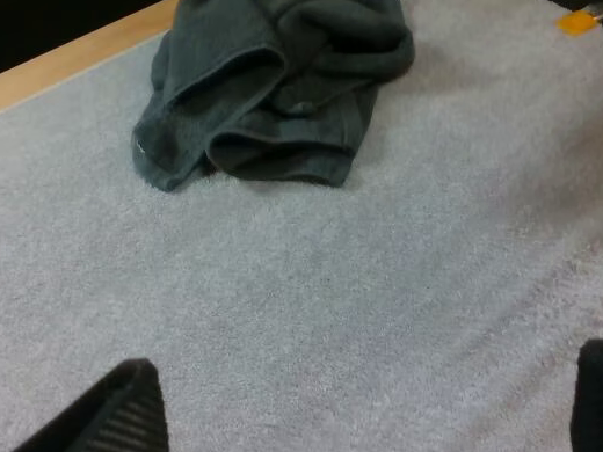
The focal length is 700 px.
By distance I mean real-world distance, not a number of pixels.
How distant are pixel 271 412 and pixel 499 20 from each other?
0.456 m

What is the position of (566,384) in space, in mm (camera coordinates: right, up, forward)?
(162, -97, 426)

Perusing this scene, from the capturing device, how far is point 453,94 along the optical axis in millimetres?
611

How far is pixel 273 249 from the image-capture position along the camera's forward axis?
507 mm

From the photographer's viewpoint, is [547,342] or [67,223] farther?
[67,223]

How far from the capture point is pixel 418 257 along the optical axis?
0.496 meters

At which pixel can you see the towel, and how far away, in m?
(269, 80), 0.559 m

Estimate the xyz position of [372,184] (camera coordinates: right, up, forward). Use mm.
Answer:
(55, 32, 544)

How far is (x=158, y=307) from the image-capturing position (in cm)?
47.9

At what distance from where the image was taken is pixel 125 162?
0.570m

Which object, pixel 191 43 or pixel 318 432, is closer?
pixel 318 432

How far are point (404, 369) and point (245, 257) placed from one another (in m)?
0.140

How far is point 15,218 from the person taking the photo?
1.756 ft

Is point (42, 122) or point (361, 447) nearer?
point (361, 447)

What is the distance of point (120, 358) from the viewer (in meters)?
0.455

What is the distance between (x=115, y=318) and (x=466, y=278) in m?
0.238

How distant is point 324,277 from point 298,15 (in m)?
0.223

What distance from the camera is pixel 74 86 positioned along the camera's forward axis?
0.632m
